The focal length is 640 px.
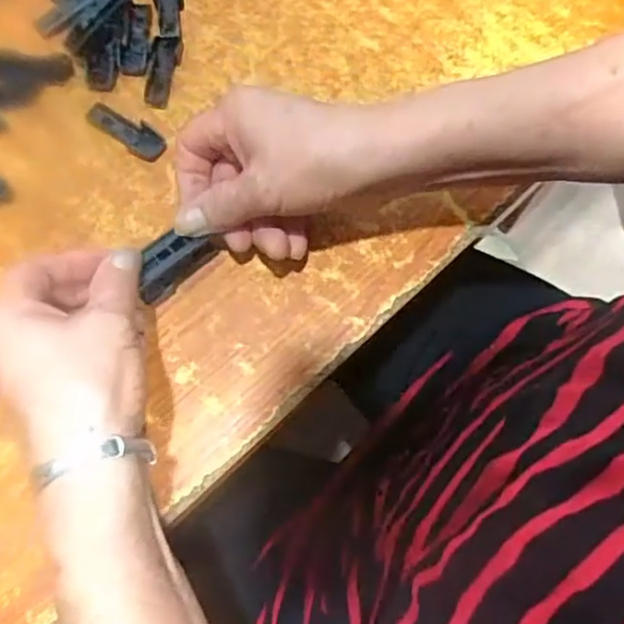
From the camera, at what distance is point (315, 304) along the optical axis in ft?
1.21

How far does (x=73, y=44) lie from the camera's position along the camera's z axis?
0.41m

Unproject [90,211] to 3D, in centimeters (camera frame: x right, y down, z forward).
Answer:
(-13.3, -6.0, 38.5)

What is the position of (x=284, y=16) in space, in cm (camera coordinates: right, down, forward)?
(-1.8, -19.7, 42.7)

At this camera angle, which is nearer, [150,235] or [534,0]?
[150,235]

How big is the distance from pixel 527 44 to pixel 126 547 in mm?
383

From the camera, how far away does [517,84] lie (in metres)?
0.29

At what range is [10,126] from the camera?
0.40 m

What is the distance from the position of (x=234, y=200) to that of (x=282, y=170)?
3.5 centimetres

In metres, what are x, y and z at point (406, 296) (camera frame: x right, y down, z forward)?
(0.055, -0.009, 0.371)

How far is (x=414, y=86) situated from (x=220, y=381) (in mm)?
225

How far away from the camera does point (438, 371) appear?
46.4cm

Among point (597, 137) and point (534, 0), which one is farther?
point (534, 0)

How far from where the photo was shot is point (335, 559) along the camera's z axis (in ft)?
1.29

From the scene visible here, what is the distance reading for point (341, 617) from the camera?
36.5cm

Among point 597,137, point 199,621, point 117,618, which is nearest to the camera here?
point 117,618

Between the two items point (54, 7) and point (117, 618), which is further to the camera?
point (54, 7)

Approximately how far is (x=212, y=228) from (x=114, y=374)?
0.11m

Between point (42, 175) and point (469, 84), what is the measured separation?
0.839ft

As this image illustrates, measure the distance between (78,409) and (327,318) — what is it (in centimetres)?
15.1

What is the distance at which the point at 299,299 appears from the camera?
368mm

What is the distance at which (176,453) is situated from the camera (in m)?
0.34

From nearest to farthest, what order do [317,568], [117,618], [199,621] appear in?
[117,618]
[199,621]
[317,568]
